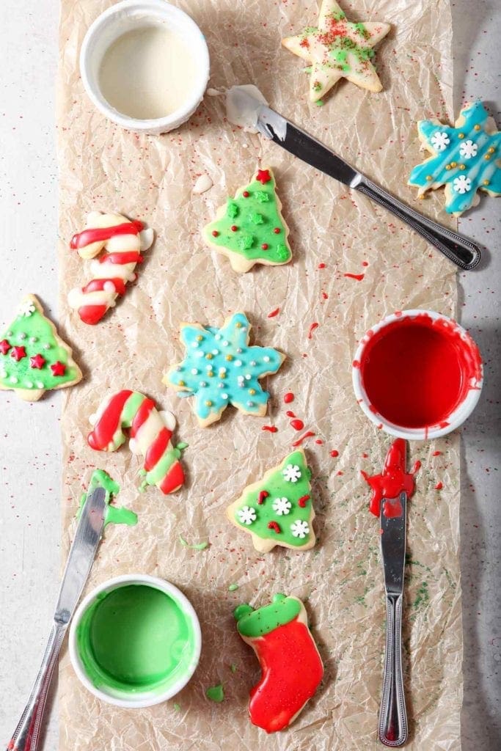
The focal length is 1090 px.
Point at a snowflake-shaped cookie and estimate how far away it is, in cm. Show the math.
Position in the image: (223, 369)
Edge pixels: (172, 367), (276, 372)
Span in pixels = √((276 - 172)² + (372 - 367)²) = 104 px
Real span ≈ 7.1 cm
Distance from the camera = focal length × real span / span in pixels = 1090 × 7.1 / 104 = 74.4 cm
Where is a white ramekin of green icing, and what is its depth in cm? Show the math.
Position in the image: (135, 642)
Edge pixels: (106, 701), (162, 580)
Span in pixels = √((162 - 106)² + (701 - 580)²) = 133 px
Real span ≈ 8.9 cm
Distance from the camera = focal length × real span / span in pixels = 1090 × 8.9 / 133 = 72.9 cm
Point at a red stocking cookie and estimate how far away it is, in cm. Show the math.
Position in the image: (280, 660)
Edge pixels: (277, 594), (283, 727)
Span in pixels = √((283 - 277)² + (727 - 594)²) = 133 px
Real span ≈ 9.1 cm
Distance from the camera = focal length × real span / span in pixels = 1090 × 9.1 / 133 = 74.6 cm
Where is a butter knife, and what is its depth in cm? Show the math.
Position in the image: (395, 624)
Edge pixels: (392, 746), (403, 491)
Span in pixels = √((403 - 392)² + (746 - 491)²) = 255 px
Real span ≈ 17.5 cm
Distance from the camera = focal length × real span / span in pixels = 1090 × 17.5 / 255 = 74.8 cm
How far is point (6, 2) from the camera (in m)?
0.792
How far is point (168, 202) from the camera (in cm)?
76.1
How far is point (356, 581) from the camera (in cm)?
75.8
